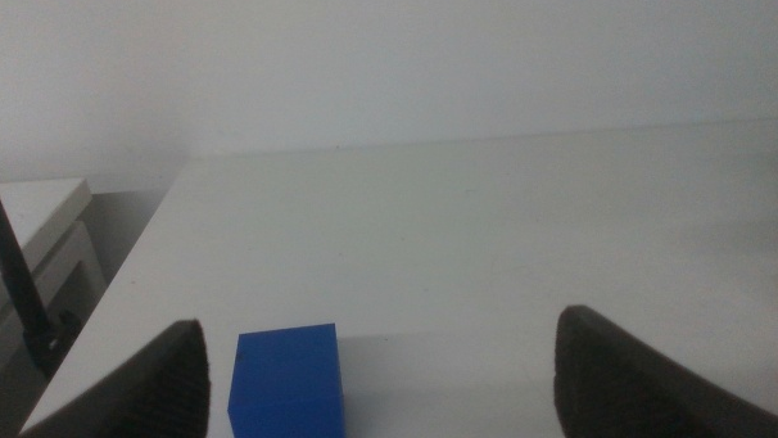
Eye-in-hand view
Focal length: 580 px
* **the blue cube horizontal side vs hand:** left
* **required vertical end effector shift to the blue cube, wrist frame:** 0.10 m down
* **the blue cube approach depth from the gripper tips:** 0.13 m
